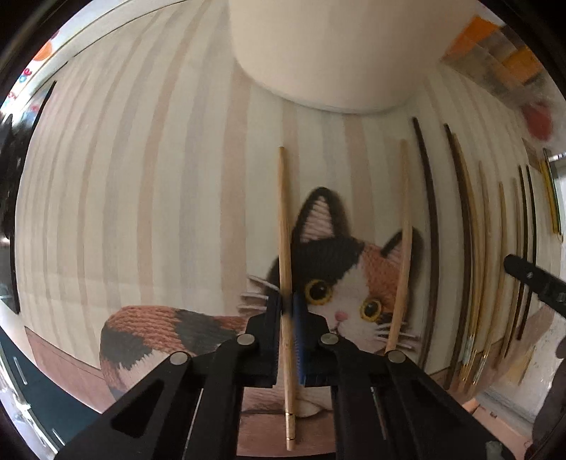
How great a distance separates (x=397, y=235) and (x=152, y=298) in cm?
18.1

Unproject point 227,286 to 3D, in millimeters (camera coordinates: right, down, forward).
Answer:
(-38, 30, 134)

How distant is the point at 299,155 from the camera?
13.7 centimetres

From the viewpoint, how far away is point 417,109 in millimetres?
144

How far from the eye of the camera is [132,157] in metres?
0.131

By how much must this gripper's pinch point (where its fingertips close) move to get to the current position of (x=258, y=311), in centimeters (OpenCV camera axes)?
(-1.8, 1.1, 0.4)

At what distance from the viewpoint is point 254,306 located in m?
0.135

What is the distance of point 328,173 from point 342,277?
0.070 metres

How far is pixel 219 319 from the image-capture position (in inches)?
5.24

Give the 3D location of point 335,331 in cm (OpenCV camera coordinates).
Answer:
(3.3, 6.2, 13.7)

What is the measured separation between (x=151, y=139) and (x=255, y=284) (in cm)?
13.8

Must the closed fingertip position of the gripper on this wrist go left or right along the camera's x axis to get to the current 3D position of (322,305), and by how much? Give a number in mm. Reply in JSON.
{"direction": "right", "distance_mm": 24}

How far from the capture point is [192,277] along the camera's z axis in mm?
133

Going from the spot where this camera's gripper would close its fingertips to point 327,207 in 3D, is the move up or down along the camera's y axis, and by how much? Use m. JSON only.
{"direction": "up", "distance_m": 0.056}

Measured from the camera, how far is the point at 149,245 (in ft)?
0.430

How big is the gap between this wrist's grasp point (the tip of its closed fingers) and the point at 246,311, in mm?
29

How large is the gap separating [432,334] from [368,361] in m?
0.130

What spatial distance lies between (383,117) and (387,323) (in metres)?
0.161

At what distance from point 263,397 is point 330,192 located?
15.8cm

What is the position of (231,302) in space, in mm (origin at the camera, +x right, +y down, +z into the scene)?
(-36, 40, 134)

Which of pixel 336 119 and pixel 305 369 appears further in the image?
pixel 336 119

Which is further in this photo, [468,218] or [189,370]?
[468,218]

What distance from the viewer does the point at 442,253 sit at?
0.143 meters

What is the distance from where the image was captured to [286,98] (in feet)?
0.446

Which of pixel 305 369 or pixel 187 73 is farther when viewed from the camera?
pixel 187 73
